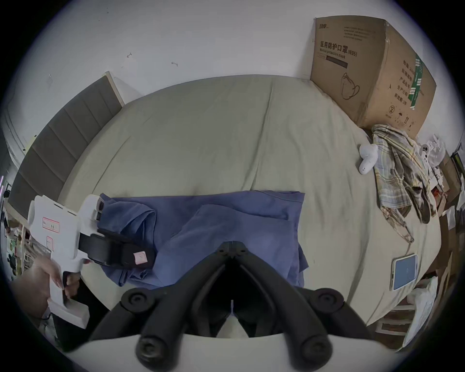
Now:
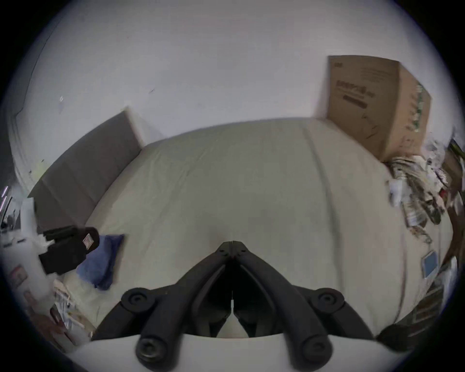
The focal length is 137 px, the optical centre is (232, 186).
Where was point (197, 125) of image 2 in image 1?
[171, 82]
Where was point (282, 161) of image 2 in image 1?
[227, 108]
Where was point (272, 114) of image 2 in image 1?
[247, 70]
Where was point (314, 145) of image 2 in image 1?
[274, 96]
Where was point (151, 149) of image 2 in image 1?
[128, 107]
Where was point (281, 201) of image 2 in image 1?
[204, 141]
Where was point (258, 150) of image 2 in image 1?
[211, 99]
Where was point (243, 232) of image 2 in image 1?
[160, 166]
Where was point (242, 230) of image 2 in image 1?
[160, 165]
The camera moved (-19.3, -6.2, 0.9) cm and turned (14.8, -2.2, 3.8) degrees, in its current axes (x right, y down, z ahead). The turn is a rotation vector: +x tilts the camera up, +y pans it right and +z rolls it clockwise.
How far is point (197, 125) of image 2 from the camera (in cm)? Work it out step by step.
In image 1: (171, 82)
Lens distortion: too large to triangulate
Depth by eye ≈ 91.7 cm
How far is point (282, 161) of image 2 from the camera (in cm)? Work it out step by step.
In image 1: (227, 108)
Lens distortion: too large to triangulate
Depth by eye ≈ 47.4 cm
